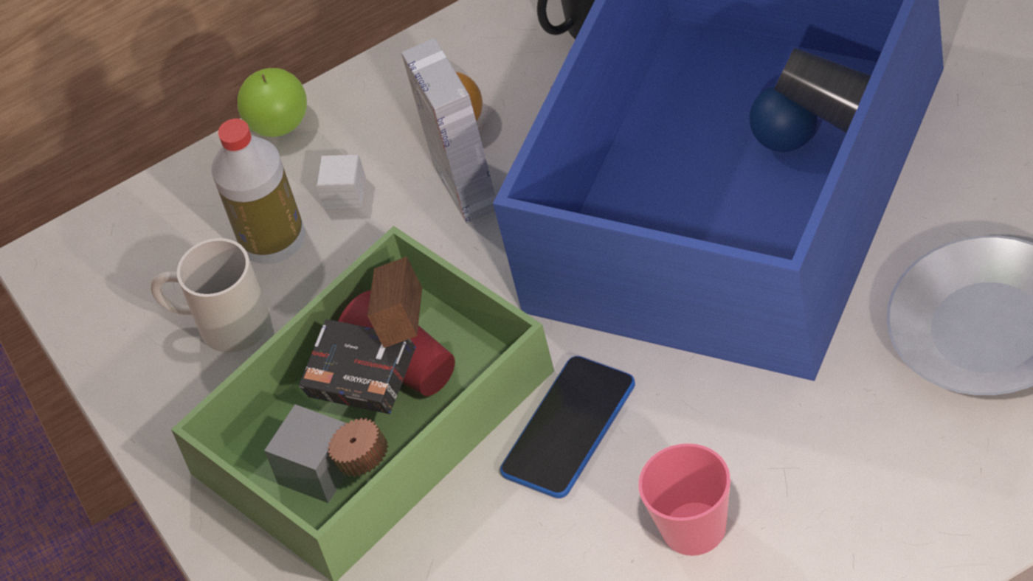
[request] depth from camera for the plate near 967,315
[m] Tell me briefly.
[reply] Depth: 2.83 m.
[request] How far into the scene is the bottle near 257,195, counting from the camera? [m] Tell me briefly.
[reply] That's 2.93 m.
[request] What's the range from the camera to the cup near 823,87? [m] Tell me briefly.
[reply] I'd say 2.90 m.
[request] So how far away from us is the point at 325,553 in this picture? [m] Tell me briefly.
[reply] Approximately 2.73 m.
[request] Checking: how far is the point at 338,484 from my camera right now? [m] Tell me briefly.
[reply] 2.83 m from the camera.
